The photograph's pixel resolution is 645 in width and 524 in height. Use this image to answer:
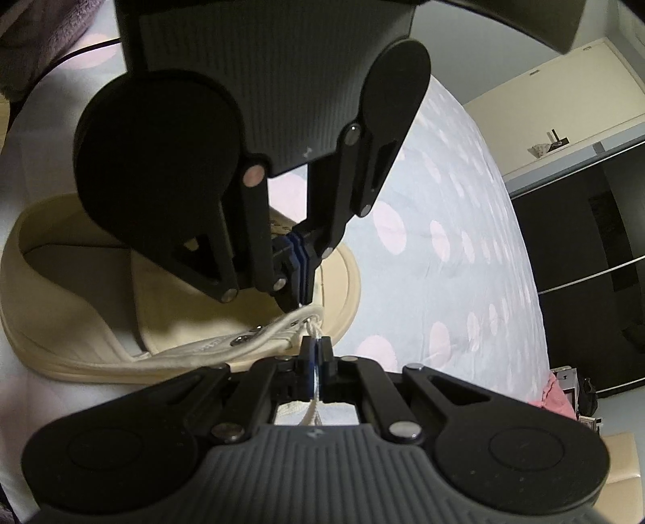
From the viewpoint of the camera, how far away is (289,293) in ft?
0.549

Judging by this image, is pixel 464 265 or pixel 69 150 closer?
pixel 69 150

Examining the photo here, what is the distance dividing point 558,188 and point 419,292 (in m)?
2.345

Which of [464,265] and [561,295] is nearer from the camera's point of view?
[464,265]

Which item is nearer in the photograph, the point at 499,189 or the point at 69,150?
the point at 69,150

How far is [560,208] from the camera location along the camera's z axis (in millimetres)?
1770

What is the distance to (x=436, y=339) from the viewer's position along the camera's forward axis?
424 millimetres

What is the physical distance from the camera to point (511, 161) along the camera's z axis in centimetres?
201.3

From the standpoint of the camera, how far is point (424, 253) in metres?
0.464

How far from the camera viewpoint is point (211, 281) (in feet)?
0.409

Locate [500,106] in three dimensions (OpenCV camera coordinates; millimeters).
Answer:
(1634, -1482, 2016)

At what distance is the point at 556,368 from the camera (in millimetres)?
1637

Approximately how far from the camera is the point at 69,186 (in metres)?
0.169

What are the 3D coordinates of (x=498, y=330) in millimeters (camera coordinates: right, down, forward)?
(446, 140, 638)

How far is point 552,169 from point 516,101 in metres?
0.703

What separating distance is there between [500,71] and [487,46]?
376mm

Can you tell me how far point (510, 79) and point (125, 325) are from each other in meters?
3.121
